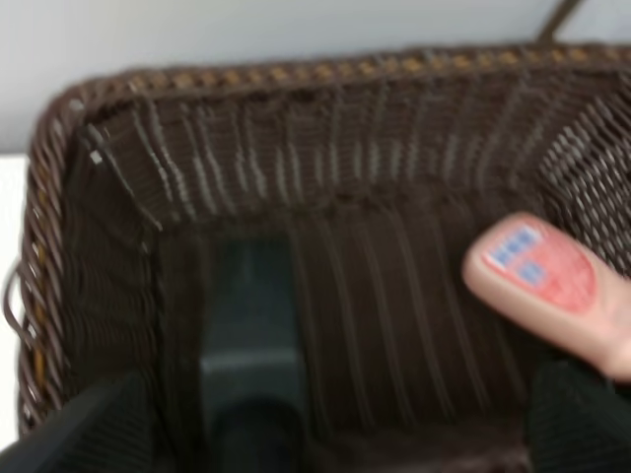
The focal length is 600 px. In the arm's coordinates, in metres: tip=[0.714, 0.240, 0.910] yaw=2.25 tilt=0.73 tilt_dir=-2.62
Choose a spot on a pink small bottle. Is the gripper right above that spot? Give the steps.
Pink small bottle: pixel (533, 273)
Spot straight below the gripper: (296, 407)
Error right in the image ≈ 0.120 m
Error up in the image ≈ 0.065 m
Image right, in the arm's axes = (cos(yaw), sin(yaw)) = (cos(2.25), sin(2.25)) = (-0.628, 0.778)
Image up, in the arm's axes = (-sin(yaw), cos(yaw)) = (-0.778, -0.628)
Move = error right × image right + error up × image up = 0.120 × (-0.628, 0.778) + 0.065 × (-0.778, -0.628) = (-0.126, 0.053) m
New position = tip + move = (0.714, 0.240) + (-0.126, 0.053) = (0.588, 0.293) m
Length of the move = √((-0.126)² + 0.053²) = 0.137 m
Lined up (within 0.02 m)? 0.137 ≥ 0.02, so no
